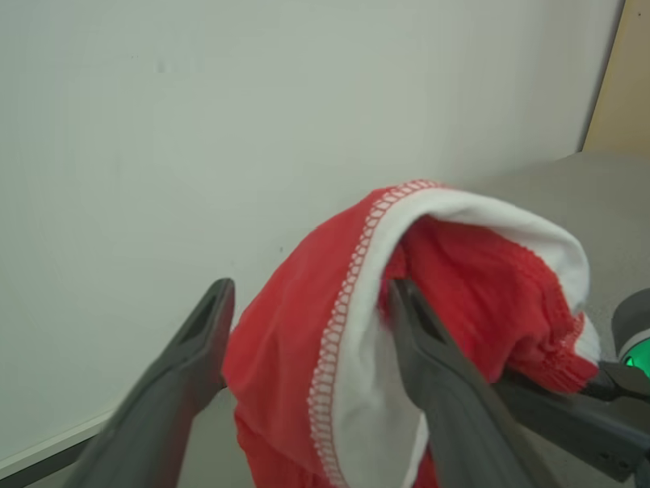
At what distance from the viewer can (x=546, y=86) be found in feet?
3.974

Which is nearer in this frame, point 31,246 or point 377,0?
point 31,246

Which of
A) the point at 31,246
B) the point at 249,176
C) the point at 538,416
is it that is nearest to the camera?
the point at 538,416

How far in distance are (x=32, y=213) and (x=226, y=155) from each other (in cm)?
28.0

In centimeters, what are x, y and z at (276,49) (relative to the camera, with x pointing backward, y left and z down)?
(-62.1, 7.4, -30.0)

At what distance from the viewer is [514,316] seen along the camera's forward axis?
0.120 metres

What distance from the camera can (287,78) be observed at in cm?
64.9

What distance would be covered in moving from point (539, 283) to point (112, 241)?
566mm

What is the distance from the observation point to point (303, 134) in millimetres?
706

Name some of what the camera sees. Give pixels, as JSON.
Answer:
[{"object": "garment", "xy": [357, 340]}]

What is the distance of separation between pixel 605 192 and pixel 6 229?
1096mm

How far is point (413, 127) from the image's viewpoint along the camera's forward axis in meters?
0.888

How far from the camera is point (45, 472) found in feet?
1.885

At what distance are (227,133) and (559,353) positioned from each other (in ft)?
1.878

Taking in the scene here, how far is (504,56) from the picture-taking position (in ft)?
3.327

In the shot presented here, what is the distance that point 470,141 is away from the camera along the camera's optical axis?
3.452 ft

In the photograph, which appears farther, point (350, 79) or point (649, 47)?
point (649, 47)

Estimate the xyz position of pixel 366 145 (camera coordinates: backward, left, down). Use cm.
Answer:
(-81.3, -8.4, -19.9)
